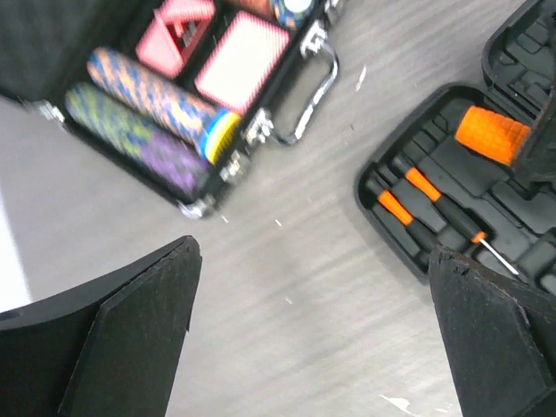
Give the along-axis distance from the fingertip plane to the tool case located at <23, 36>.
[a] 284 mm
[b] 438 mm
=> a
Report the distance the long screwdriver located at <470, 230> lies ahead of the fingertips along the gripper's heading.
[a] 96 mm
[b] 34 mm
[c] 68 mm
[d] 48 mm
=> a
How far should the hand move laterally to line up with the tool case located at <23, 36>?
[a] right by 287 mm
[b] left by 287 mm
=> b
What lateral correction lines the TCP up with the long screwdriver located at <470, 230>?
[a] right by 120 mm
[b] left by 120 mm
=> a
